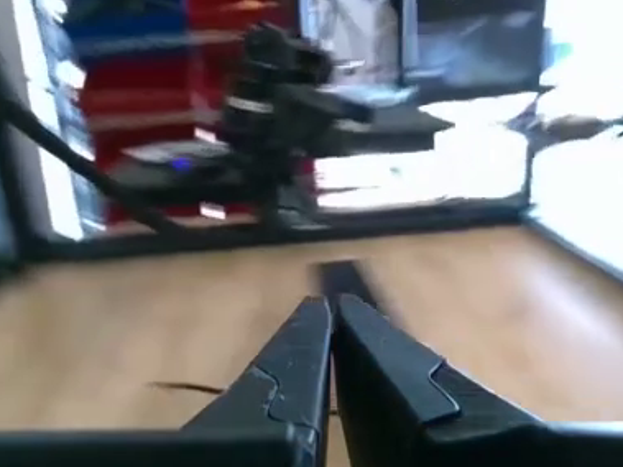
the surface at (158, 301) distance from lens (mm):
579
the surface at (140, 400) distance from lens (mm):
408
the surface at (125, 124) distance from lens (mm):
2296
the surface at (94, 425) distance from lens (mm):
382
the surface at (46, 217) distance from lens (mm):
762
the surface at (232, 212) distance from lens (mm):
767
